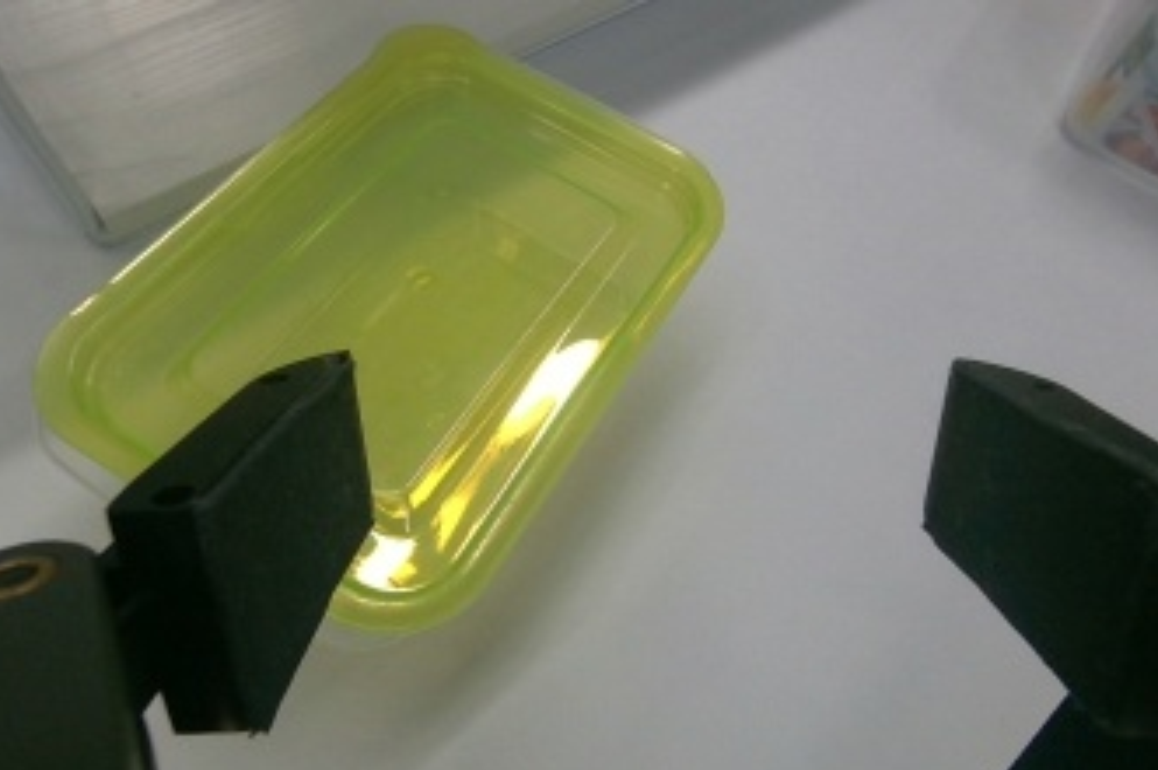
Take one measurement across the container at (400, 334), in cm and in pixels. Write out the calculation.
True size ≈ 10.8 cm
Edge pixels: (208, 199), (578, 446)
Size in pixels = sqrt((578 - 208)^2 + (446 - 199)^2) = 445 px
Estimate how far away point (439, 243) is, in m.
0.247
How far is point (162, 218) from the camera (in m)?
0.232
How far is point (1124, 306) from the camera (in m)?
0.278
